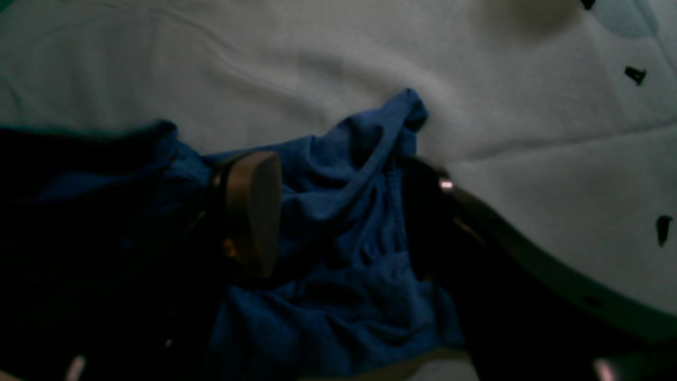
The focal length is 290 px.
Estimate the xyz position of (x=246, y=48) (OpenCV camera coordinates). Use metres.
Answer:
(-0.088, -0.135, 0.274)

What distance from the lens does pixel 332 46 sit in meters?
0.26

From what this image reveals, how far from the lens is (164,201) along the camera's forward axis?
217mm

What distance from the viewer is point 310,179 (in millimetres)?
210

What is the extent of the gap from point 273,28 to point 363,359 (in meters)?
0.28

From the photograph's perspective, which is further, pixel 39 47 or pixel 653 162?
pixel 39 47

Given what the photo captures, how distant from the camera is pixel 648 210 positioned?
18.4 cm

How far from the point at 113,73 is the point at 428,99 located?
1.018 ft

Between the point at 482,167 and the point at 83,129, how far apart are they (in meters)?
0.36

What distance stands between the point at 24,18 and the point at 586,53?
585 millimetres

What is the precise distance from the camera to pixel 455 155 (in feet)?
0.70

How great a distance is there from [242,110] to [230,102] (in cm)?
1.5

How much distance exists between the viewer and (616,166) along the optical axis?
0.635 ft

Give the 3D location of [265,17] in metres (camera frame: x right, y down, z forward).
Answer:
(-0.071, -0.168, 0.280)

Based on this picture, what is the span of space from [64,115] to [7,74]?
0.11m

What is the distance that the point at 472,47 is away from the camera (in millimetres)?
235

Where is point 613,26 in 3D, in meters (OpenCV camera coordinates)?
(0.211, -0.127, 0.219)

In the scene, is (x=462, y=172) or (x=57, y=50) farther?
(x=57, y=50)

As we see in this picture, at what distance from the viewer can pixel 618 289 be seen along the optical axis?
0.576 ft

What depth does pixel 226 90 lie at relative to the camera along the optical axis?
0.27m

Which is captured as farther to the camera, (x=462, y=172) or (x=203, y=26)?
(x=203, y=26)
